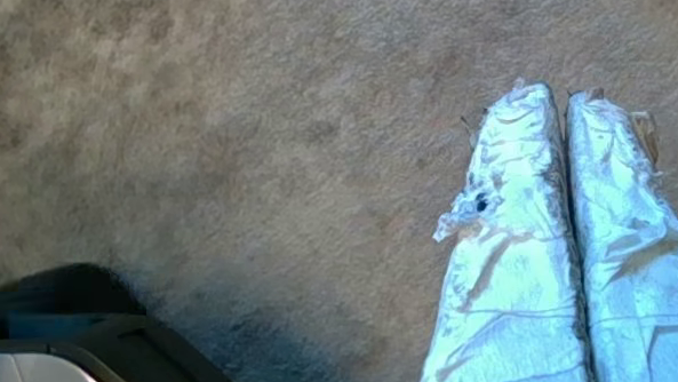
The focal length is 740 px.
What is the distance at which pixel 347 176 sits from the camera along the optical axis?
1.918 ft

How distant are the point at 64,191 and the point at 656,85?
0.474 metres

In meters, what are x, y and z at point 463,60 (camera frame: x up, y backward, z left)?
(0.100, -0.556, -0.096)

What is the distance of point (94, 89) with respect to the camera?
2.079ft

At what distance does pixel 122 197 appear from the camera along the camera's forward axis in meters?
0.633

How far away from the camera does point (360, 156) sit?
1.906 feet

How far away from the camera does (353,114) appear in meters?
0.580

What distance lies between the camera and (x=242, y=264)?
610mm

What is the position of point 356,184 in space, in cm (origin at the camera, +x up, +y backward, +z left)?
(0.5, -58.3, -1.6)

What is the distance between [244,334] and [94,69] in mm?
241

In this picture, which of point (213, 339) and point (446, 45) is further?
point (213, 339)

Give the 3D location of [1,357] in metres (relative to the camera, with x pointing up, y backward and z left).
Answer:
(-0.075, -0.379, 0.150)

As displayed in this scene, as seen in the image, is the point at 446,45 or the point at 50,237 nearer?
the point at 446,45

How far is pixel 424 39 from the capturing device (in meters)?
0.563

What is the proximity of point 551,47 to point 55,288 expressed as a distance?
387 mm

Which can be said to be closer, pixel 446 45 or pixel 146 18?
pixel 446 45

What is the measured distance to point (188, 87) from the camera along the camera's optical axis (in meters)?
0.614

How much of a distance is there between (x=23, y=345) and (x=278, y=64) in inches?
11.37

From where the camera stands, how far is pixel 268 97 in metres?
0.597

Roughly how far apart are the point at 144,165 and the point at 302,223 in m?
0.135

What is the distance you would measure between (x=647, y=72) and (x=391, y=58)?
0.197 m
